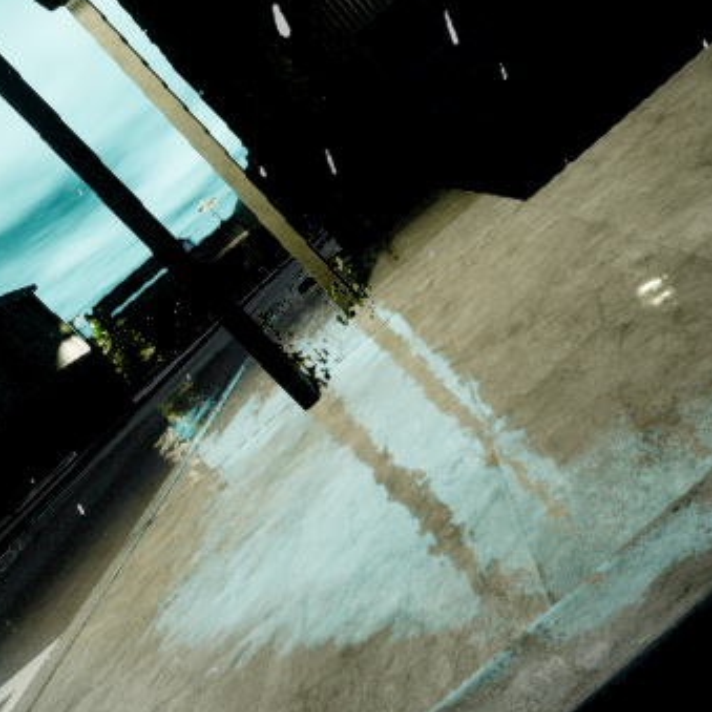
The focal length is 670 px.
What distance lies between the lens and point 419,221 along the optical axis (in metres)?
11.8

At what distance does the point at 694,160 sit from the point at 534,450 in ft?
7.69

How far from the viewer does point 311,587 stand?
3334 millimetres

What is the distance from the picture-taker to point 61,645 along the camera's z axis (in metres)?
6.06

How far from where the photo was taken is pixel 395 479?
3535 millimetres

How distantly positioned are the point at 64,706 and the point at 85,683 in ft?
0.48

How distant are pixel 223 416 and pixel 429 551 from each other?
7.44 m

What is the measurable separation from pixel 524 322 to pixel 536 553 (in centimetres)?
190

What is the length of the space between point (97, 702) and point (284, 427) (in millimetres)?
2566

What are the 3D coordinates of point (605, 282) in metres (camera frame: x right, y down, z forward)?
(1.33, -0.38, 3.39)

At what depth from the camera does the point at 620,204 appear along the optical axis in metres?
4.18

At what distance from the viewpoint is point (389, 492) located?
3474 millimetres

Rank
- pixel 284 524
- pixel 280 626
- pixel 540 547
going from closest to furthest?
pixel 540 547
pixel 280 626
pixel 284 524

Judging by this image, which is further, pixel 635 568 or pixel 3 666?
pixel 3 666

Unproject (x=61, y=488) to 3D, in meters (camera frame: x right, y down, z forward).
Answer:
(-10.34, 4.51, 27.43)

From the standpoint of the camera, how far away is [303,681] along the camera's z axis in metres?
2.75

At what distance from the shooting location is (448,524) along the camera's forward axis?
9.13 ft

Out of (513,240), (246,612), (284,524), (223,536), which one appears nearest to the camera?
(246,612)

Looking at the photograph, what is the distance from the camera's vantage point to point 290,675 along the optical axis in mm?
2864

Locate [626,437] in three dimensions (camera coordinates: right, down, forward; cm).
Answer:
(93, 28, 226)

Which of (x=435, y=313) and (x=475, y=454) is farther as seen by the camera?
(x=435, y=313)

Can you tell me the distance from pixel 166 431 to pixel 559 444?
50.4ft
